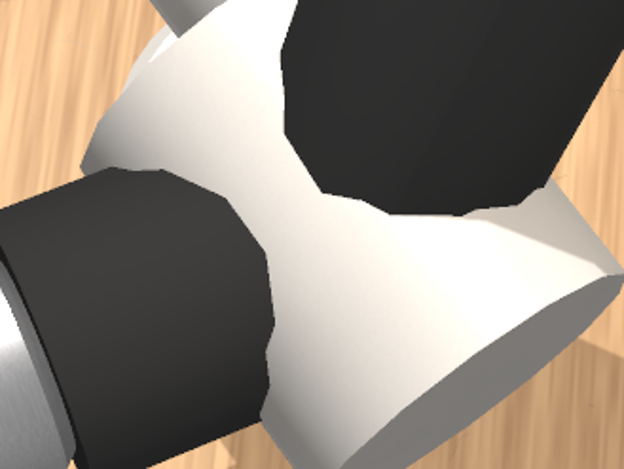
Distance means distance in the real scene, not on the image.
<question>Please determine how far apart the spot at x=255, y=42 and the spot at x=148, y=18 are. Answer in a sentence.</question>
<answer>Measured in 3D, the distance from the spot at x=255, y=42 to the spot at x=148, y=18 is 20.0 cm.</answer>
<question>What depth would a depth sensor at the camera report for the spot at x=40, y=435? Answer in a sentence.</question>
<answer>From the viewpoint of this photo, the spot at x=40, y=435 is 40.8 cm away.</answer>
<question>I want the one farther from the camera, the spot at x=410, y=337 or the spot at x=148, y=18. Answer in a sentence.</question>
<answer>Of the spot at x=410, y=337 and the spot at x=148, y=18, the one with the larger depth is the spot at x=148, y=18.</answer>
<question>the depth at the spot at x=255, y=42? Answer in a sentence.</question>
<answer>From the viewpoint of this photo, the spot at x=255, y=42 is 41.2 cm away.</answer>
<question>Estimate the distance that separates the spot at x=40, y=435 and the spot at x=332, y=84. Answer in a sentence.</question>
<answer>The distance separating the spot at x=40, y=435 and the spot at x=332, y=84 is roughly 8.8 cm.</answer>
